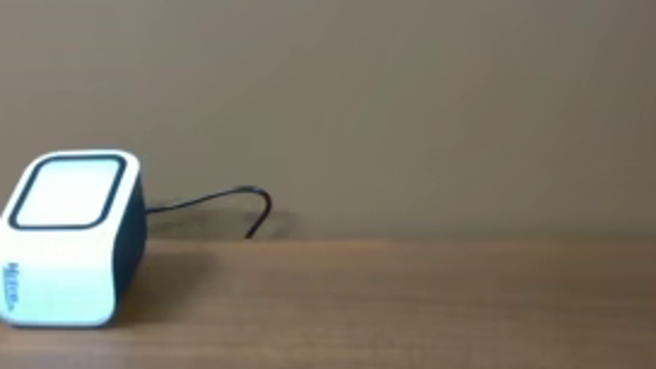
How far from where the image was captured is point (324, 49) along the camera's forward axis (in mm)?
595

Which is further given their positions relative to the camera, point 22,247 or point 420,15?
point 420,15

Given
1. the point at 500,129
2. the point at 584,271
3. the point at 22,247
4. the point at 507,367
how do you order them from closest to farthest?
the point at 507,367
the point at 22,247
the point at 584,271
the point at 500,129

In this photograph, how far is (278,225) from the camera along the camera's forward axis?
0.65 m

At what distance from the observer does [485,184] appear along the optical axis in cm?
61.9

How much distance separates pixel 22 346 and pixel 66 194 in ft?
0.36

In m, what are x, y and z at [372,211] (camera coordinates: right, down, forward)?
(0.035, 0.023, 0.634)

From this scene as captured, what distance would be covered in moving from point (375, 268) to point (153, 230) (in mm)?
201

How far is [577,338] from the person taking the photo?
476 millimetres

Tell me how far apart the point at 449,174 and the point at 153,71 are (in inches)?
9.62

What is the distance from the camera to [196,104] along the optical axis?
2.031ft

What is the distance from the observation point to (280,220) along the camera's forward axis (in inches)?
25.36

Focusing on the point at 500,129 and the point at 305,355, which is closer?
the point at 305,355

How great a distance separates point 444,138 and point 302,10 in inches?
5.65

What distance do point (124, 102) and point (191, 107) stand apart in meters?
0.06

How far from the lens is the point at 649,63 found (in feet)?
1.90

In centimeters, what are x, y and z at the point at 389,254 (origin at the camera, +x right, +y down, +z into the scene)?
(4.6, 5.4, 60.0)

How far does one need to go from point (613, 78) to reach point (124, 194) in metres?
0.36

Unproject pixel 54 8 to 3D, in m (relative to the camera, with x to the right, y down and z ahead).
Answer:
(-0.211, -0.134, 0.602)

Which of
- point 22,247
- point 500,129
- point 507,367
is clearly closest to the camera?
point 507,367

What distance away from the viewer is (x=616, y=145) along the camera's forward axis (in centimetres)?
60.0

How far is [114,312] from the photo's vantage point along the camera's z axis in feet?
1.73

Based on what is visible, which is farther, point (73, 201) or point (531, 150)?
point (531, 150)
